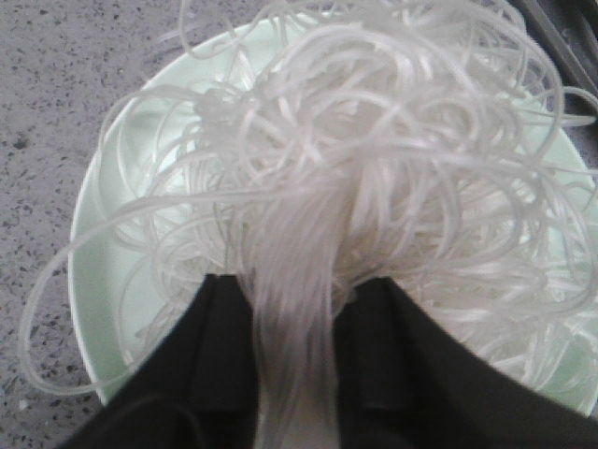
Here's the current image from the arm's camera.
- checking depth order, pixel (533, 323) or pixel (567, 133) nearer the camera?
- Pixel (533, 323).
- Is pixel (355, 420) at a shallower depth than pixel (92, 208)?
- Yes.
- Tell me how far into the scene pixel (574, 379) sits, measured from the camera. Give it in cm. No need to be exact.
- 15 centimeters.
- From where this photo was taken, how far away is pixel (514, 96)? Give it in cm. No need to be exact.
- 17 centimeters.
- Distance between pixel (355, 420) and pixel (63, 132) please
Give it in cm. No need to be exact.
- 16 centimeters.
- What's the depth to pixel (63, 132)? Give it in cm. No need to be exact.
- 18 centimeters.
